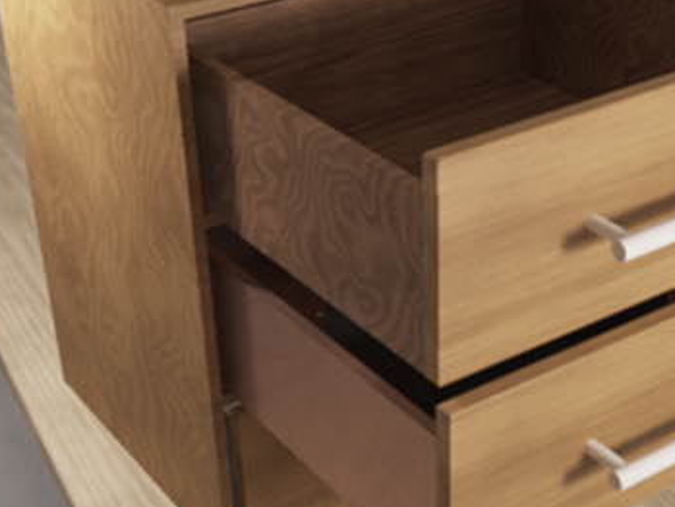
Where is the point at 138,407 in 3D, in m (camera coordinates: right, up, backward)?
(-0.147, -0.114, -1.012)

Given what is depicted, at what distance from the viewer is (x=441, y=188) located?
602mm

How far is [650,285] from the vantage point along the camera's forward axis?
71.2cm

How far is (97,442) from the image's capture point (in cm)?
108.3

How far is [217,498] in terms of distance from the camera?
926mm

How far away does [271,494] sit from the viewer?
929 mm

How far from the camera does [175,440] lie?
96.4cm

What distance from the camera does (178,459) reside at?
3.181 feet

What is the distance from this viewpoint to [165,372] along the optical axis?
938mm

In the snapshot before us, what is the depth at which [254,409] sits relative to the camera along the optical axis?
86.2 centimetres

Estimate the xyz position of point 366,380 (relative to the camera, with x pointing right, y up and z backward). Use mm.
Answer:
(15, -67, -721)

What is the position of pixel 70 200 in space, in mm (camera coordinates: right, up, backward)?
(-193, 38, -999)
